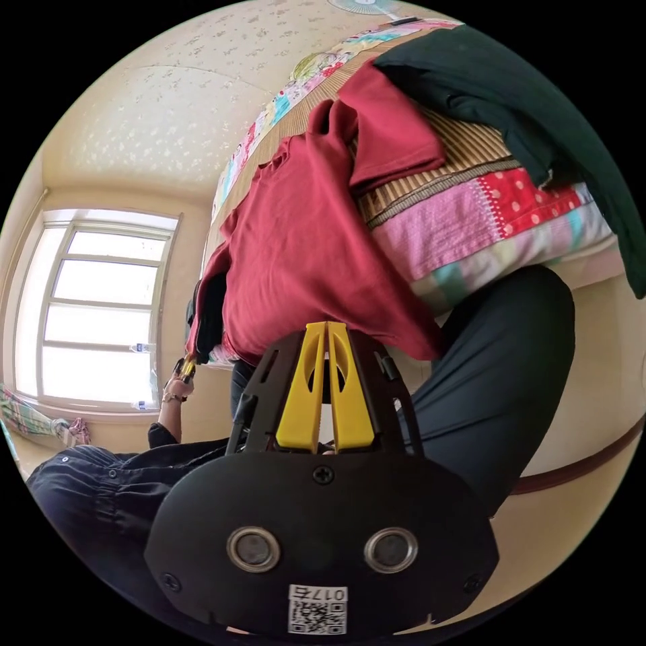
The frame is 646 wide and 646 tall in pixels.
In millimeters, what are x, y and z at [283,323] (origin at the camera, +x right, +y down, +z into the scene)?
(-69, -12, 324)

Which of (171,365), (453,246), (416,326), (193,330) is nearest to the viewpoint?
(453,246)

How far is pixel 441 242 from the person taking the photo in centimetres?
15.0

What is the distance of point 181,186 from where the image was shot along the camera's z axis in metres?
1.32

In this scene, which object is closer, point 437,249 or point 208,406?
point 437,249

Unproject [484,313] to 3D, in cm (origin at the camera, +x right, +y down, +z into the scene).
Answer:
(18.7, -1.9, 17.2)

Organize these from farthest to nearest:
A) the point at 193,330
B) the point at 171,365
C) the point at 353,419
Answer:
the point at 171,365 → the point at 193,330 → the point at 353,419

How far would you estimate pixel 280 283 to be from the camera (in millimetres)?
292

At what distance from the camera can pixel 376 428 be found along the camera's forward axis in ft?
0.20

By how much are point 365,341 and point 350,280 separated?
132 millimetres

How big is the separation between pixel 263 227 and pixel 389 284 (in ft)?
1.06

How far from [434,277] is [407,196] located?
0.09m

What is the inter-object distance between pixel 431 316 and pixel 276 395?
22.5cm

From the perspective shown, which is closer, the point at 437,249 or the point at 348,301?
the point at 437,249

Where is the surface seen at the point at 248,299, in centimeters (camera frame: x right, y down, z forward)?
(-15.7, -6.5, 37.4)

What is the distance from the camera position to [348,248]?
207 mm

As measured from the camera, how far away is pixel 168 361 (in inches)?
49.29

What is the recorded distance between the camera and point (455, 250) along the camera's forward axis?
0.15 meters

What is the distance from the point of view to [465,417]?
13.7cm

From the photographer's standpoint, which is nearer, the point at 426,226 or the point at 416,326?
the point at 426,226

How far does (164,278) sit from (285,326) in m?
1.79

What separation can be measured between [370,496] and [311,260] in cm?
25.2

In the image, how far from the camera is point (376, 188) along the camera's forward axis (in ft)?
0.60
